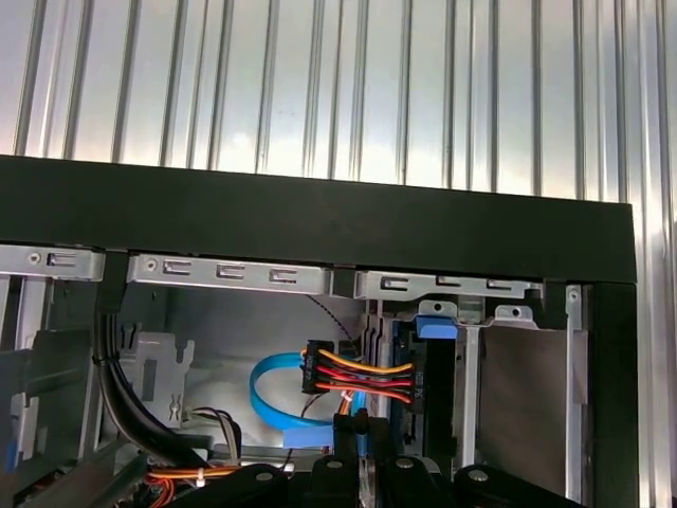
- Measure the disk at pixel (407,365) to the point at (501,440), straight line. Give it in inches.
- Looks like 5.9 inches.
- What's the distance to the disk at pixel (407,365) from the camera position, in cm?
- The camera is 18.5 centimetres from the disk at pixel (407,365).
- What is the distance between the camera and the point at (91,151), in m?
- The camera is 0.347 metres from the point at (91,151).
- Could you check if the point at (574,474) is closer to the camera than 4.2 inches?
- No
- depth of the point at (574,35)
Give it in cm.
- Approximately 38.5 centimetres.
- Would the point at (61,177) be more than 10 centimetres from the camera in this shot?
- Yes
